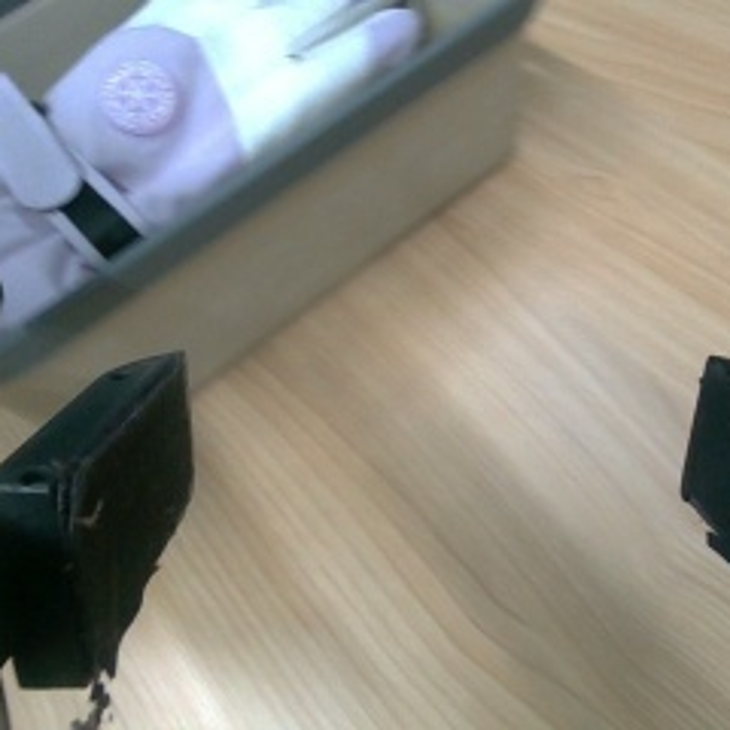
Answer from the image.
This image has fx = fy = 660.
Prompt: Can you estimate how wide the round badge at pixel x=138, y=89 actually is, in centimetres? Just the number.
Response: 2.8

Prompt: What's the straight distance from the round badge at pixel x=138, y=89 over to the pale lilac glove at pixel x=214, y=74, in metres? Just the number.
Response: 0.030

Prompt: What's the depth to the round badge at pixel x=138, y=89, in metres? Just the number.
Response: 0.256

